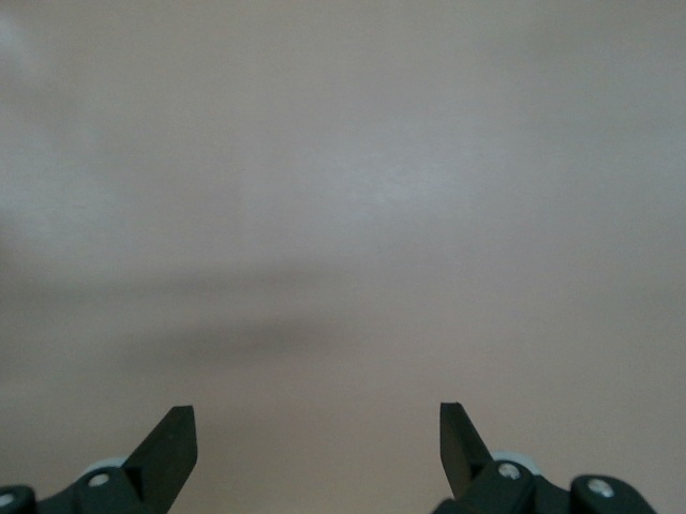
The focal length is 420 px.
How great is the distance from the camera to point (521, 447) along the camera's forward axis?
648 millimetres

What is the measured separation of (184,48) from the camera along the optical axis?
22.30 inches

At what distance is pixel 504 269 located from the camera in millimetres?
618

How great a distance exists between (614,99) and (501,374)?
0.436 metres

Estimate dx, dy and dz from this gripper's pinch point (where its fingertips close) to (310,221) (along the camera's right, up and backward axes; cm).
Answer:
(-4.0, 11.4, -43.4)

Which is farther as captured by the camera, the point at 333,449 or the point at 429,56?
the point at 333,449

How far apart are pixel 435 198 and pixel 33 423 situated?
2.245 feet

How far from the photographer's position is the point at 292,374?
0.623 metres

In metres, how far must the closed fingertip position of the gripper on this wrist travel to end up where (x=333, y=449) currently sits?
0.529

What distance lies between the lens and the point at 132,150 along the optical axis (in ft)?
1.905

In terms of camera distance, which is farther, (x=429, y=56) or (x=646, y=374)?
(x=646, y=374)

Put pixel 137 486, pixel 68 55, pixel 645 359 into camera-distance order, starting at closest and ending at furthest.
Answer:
1. pixel 137 486
2. pixel 68 55
3. pixel 645 359

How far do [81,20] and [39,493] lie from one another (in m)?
0.691

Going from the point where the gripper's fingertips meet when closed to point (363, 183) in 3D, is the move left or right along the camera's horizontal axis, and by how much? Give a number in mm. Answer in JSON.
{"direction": "right", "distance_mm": 37}

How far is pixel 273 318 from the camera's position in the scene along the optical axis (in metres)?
0.613

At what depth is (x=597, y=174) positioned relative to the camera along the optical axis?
606 millimetres

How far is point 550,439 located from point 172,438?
0.680 meters

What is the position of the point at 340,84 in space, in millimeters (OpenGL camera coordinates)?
(-8, 244, -576)

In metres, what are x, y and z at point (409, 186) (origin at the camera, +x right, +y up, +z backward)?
(0.092, 0.103, -0.596)

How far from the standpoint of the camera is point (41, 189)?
583 millimetres

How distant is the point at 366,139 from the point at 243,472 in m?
0.535

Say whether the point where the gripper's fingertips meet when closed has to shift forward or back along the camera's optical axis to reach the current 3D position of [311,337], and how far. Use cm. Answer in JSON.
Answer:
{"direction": "forward", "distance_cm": 45.4}

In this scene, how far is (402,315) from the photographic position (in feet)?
2.030

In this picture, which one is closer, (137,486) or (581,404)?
(137,486)

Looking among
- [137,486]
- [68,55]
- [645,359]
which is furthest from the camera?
[645,359]

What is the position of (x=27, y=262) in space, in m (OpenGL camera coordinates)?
(-0.460, -0.006, -0.593)

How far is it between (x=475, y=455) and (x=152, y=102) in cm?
61.6
